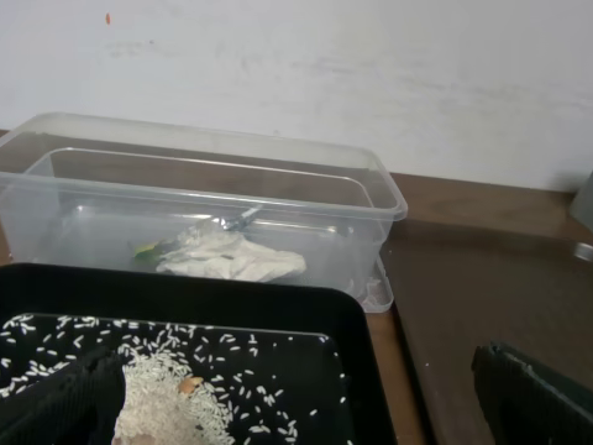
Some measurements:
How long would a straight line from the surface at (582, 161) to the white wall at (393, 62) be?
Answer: 14.4 in
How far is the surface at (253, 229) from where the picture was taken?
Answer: 12.0 in
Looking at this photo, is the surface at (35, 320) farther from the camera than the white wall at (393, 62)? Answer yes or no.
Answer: no
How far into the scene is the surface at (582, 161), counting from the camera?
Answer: 25.5 in
